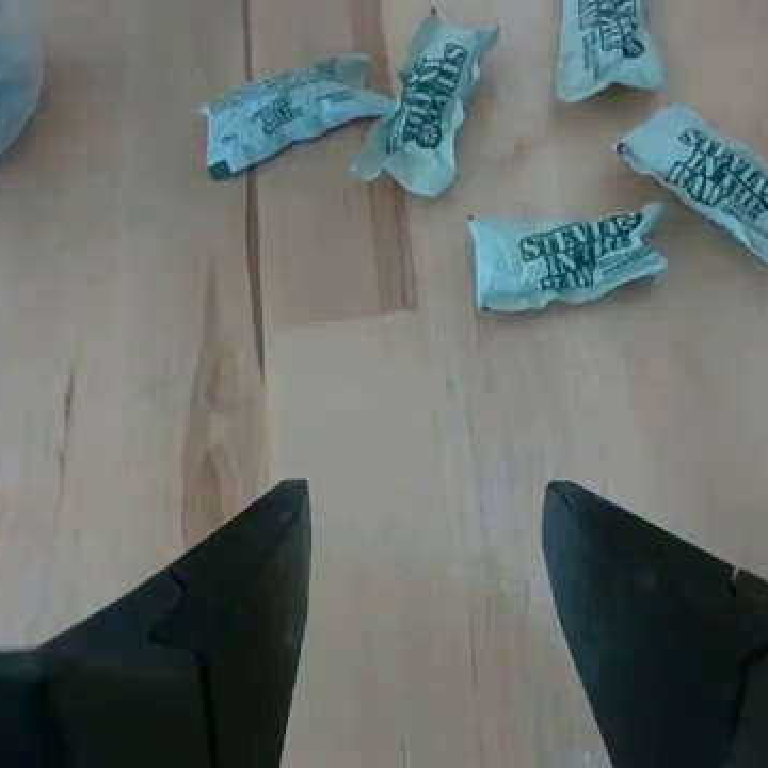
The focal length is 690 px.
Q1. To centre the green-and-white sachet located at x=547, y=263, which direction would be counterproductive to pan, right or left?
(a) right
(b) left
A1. b

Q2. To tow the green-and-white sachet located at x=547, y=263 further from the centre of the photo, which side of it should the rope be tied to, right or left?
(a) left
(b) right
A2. b

